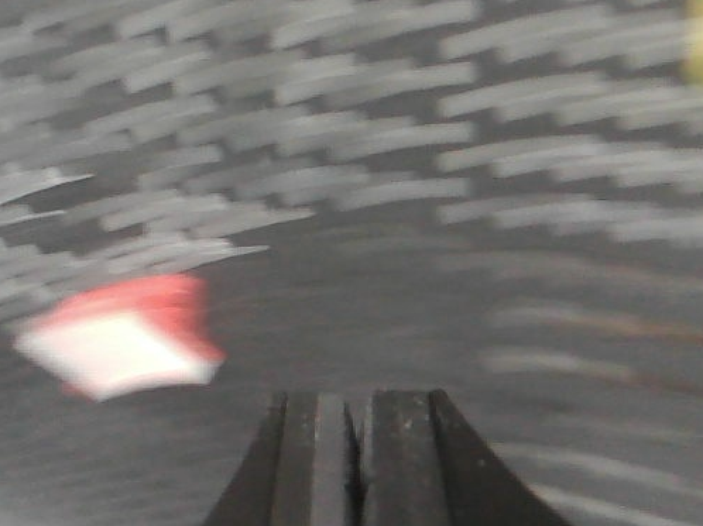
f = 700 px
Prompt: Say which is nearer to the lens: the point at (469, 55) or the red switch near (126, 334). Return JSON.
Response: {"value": "point at (469, 55)"}

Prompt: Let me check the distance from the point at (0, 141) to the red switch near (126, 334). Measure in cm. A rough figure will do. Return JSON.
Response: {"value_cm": 8}

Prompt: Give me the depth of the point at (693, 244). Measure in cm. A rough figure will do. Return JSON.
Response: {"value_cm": 18}

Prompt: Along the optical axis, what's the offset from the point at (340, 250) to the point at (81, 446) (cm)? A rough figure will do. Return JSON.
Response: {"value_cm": 8}

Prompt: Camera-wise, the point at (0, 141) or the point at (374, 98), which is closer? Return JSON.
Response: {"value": "point at (374, 98)"}

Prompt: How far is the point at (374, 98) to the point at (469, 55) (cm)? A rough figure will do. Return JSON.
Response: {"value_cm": 3}

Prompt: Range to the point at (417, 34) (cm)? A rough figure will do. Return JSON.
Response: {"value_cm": 18}

